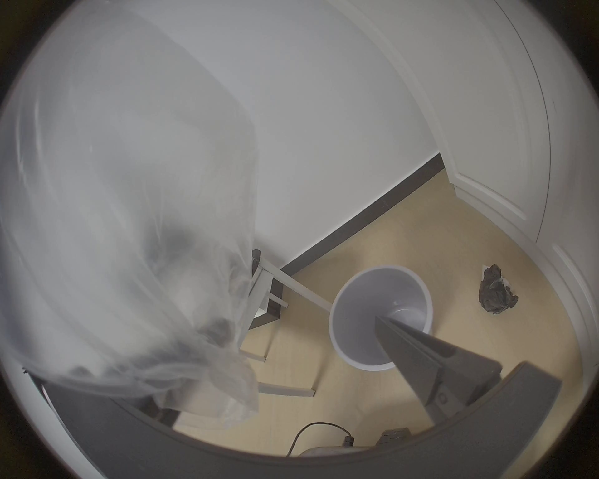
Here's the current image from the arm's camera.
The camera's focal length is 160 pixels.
- pixel x=304, y=354 depth estimate: 602mm
- pixel x=302, y=139 depth estimate: 599mm
- pixel x=342, y=281 depth estimate: 726mm
- pixel x=398, y=291 depth estimate: 388mm
